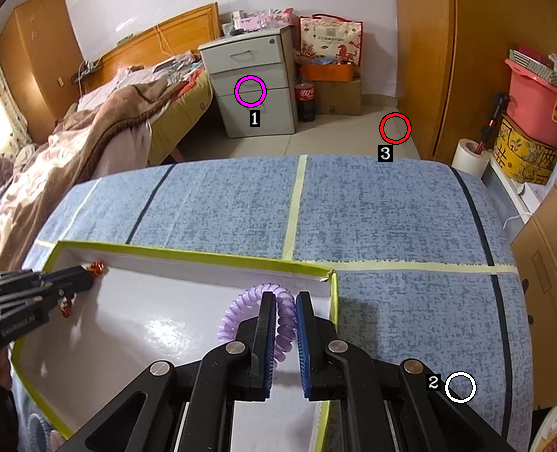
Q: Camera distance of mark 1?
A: About 1.076 meters from the camera.
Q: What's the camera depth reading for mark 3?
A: It's roughly 1.188 meters from the lens.
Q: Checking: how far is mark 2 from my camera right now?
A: 0.086 meters from the camera.
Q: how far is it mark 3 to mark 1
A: approx 0.812 meters
